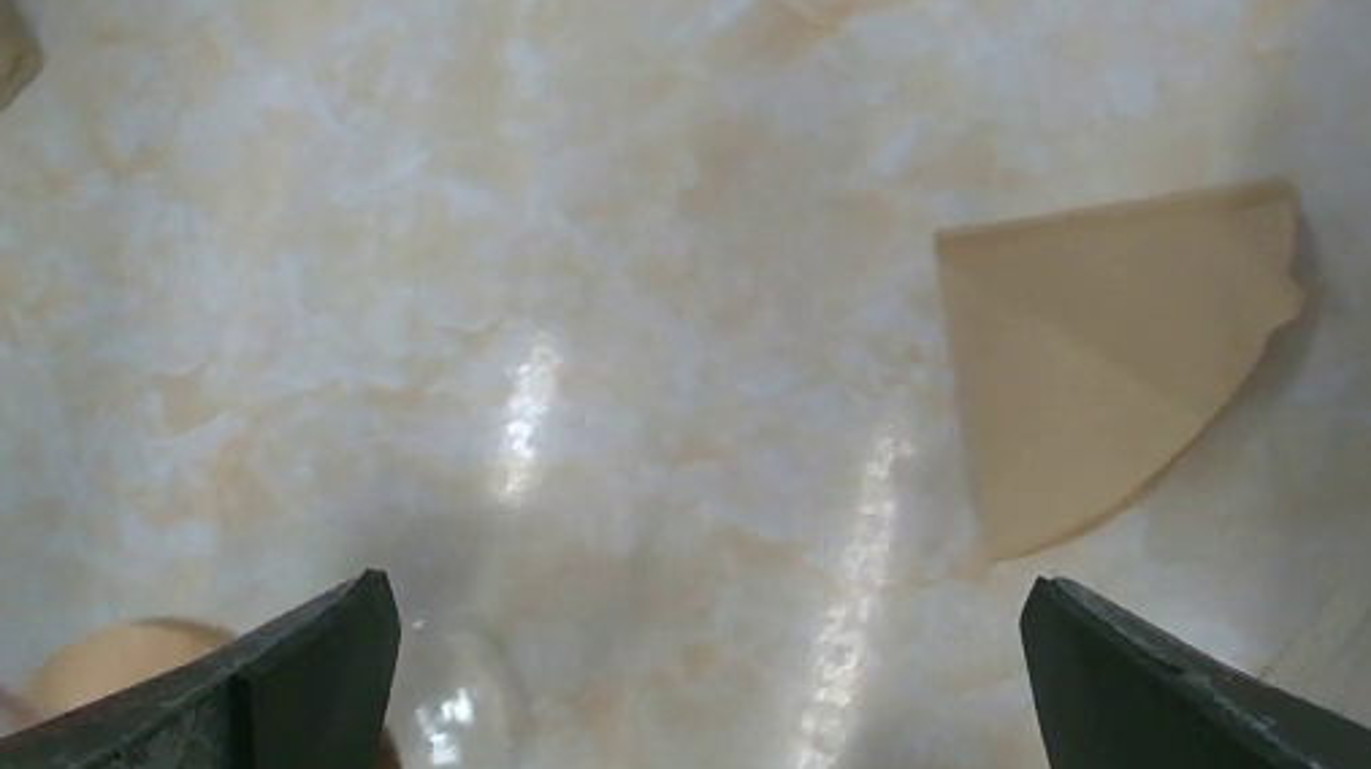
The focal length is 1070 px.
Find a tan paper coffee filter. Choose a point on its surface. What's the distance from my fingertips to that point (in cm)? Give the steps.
Where the fingertips would meet: pixel (710, 603), depth ≈ 14.9 cm
Tan paper coffee filter: pixel (1106, 326), depth ≈ 34.2 cm
Forward = object depth − fingertip depth = 34.2 − 14.9 = 19.3 cm
Right of the fingertips ≈ 12.3 cm
Down from the fingertips ≈ -6.3 cm
Total distance = √(forward² + right² + down²) = √(19.3² + 12.3² + (-6.3)²) = 23.7 cm
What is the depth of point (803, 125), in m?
0.389
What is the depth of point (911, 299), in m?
0.380
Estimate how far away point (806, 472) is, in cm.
39.3
